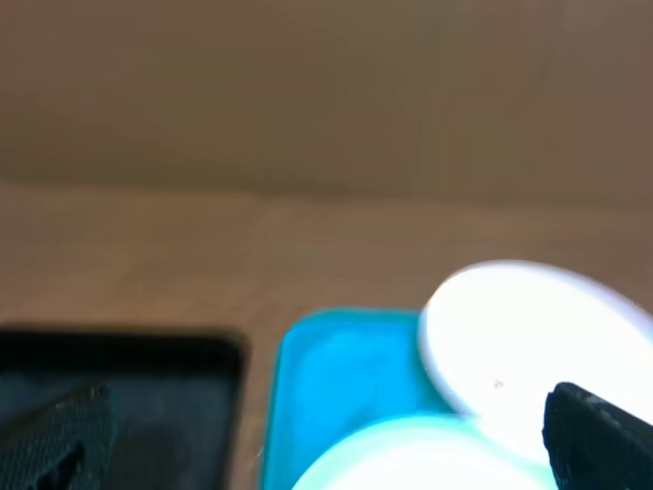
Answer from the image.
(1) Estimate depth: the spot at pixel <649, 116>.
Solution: 57.3 cm
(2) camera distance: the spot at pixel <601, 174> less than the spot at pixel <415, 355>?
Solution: no
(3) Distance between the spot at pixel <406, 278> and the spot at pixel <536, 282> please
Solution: 12.3 cm
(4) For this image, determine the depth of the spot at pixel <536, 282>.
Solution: 38.6 cm
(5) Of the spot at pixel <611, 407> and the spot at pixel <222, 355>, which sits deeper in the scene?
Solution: the spot at pixel <222, 355>
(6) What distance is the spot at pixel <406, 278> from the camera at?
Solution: 45.1 cm
